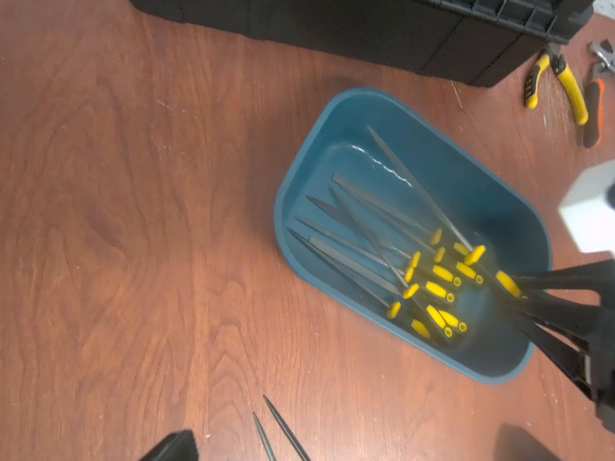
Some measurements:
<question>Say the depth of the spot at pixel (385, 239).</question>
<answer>31.3 cm</answer>
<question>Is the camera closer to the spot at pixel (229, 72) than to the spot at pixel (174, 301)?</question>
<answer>no</answer>
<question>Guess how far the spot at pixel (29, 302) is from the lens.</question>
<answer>25.0 cm</answer>
